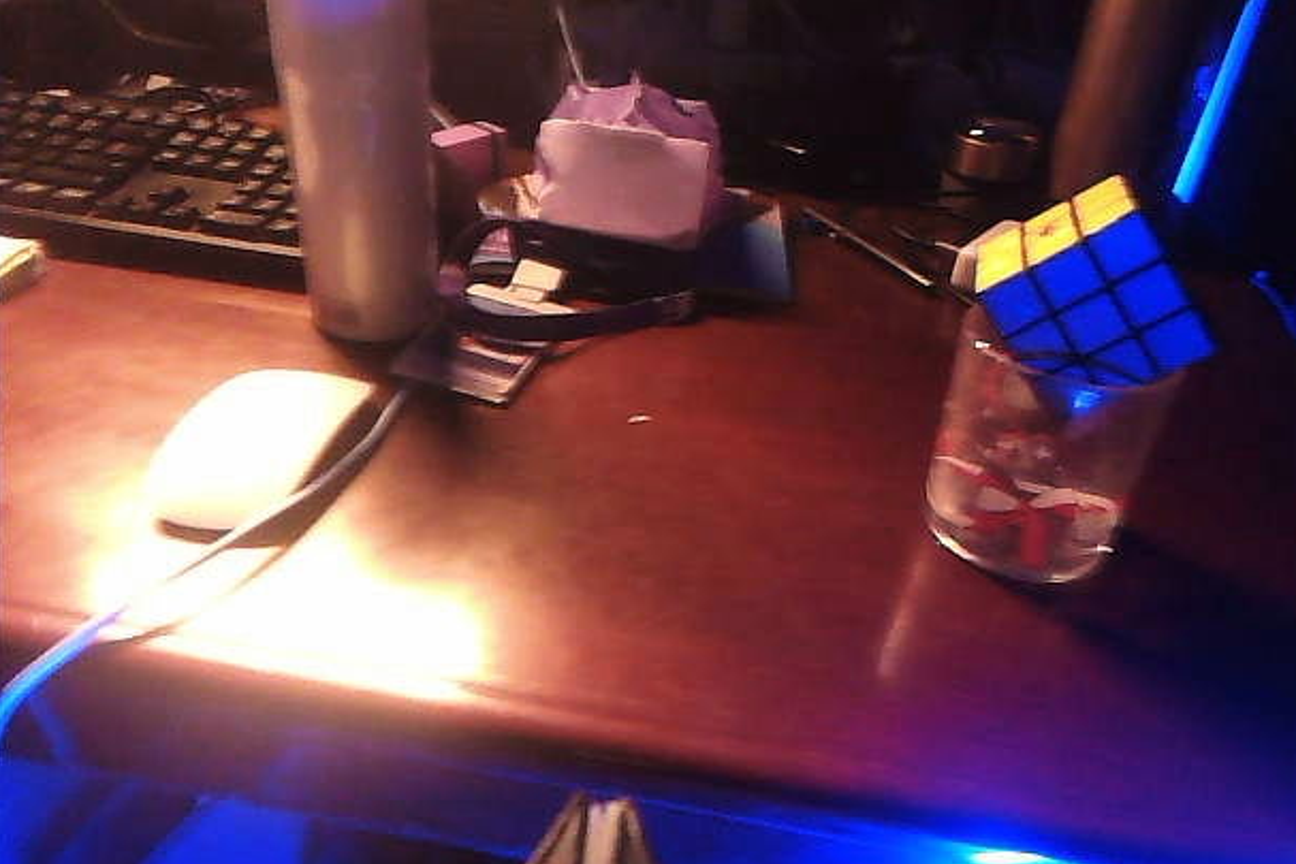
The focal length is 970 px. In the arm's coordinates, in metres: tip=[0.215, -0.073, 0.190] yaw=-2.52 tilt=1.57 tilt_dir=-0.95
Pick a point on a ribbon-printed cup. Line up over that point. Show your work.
Ribbon-printed cup: pixel (1025, 489)
Going straight down, the gripper lands: below the picture
Offset right in the picture ≈ 0.133 m
Offset up in the picture ≈ 0.236 m
Picture right, in the arm's axes = (cos(yaw), sin(yaw)) = (cos(-2.52), sin(-2.52)) = (-0.813, -0.582)
Picture up, in the arm's axes = (-sin(yaw), cos(yaw)) = (0.582, -0.813)
Move = offset right * picture right + offset up * picture up = 0.133 * (-0.813, -0.582) + 0.236 * (0.582, -0.813) = (0.029, -0.269) m
Goal = tip + move = (0.215, -0.073) + (0.029, -0.269) = (0.244, -0.342) m
Length of the move = sqrt(0.029^2 + (-0.269)^2) = 0.271 m
Lined up before the move (within 0.02 m)? 0.271 >= 0.02, so no
